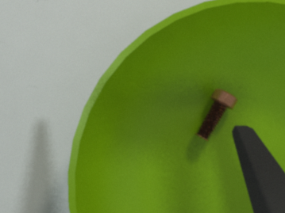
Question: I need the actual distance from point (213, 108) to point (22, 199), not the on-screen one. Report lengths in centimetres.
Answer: Around 11.0 cm, point to point.

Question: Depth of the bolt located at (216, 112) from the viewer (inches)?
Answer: Looks like 6.7 in.

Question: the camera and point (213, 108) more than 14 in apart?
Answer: no

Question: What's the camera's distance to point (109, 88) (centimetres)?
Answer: It's about 14.3 cm away.

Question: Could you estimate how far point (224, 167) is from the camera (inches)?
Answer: Roughly 7.1 in from the viewpoint.

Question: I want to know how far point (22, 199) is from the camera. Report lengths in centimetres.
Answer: 17.3 cm or so.

